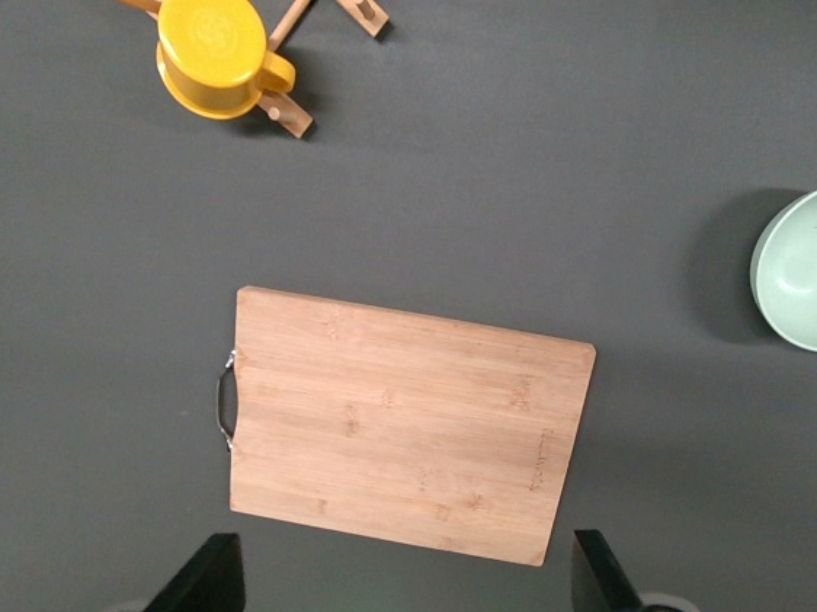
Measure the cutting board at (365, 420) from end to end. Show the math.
Real size ≈ 32.4 cm
Edges: (238, 398), (569, 456)
Size in the image = sqrt((569 - 238)^2 + (456 - 398)^2) = 336 px
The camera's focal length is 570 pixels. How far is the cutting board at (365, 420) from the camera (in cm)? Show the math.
Depth = focal length * real size / size in the image = 570 * 32.4 / 336 = 55.0 cm
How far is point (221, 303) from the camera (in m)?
0.53
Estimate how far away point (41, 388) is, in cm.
57.1
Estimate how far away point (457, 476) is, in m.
0.55
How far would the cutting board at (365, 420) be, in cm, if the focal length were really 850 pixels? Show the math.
Depth = focal length * real size / size in the image = 850 * 32.4 / 336 = 82.0 cm
